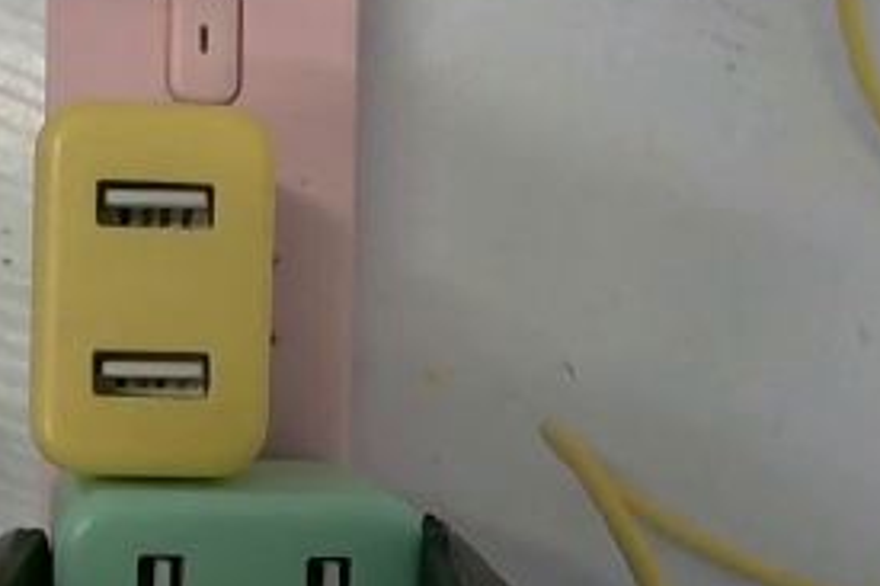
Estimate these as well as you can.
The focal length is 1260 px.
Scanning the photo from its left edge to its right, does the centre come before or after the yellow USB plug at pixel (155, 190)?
After

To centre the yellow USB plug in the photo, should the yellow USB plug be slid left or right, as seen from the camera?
Right

